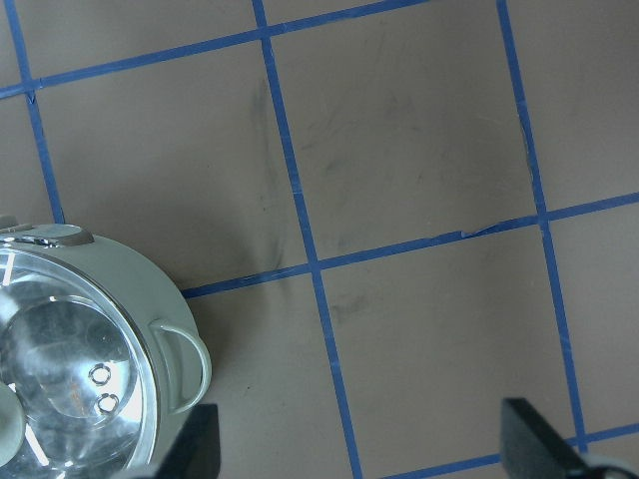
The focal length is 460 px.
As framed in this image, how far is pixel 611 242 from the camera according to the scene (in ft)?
1.523

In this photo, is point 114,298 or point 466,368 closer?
point 114,298

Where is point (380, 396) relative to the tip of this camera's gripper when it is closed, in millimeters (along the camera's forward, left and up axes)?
(315, -46, -105)

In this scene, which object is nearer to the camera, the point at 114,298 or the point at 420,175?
the point at 114,298

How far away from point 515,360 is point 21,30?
59.6 centimetres

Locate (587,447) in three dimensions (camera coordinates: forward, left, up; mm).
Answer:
(478, -273, -220)

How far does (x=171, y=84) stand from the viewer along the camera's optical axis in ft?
1.496

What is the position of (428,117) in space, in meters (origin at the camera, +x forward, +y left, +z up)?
(0.457, -0.102, 0.118)

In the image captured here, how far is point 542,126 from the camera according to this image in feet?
1.500

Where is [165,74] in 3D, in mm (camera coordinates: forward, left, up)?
(455, 158, 160)

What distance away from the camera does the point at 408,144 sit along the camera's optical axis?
459mm

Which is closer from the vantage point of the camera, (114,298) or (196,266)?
(114,298)

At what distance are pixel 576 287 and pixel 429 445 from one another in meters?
0.221

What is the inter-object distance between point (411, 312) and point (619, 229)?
0.739 feet

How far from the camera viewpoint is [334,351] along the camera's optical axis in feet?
1.549

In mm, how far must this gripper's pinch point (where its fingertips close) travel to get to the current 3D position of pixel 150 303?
262

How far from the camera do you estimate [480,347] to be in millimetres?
471

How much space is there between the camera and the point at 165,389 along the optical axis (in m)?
0.348

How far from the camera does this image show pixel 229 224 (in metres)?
0.465

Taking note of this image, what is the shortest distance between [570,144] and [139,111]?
0.430m

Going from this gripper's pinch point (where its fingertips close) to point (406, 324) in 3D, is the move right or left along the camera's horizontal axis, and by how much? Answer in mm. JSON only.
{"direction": "right", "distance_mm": 72}

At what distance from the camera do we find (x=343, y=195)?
46.2cm

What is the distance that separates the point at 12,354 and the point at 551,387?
0.506 meters

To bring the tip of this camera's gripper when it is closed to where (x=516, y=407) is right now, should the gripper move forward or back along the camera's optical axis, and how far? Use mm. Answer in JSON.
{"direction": "back", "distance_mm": 24}

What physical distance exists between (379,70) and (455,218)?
0.165 metres
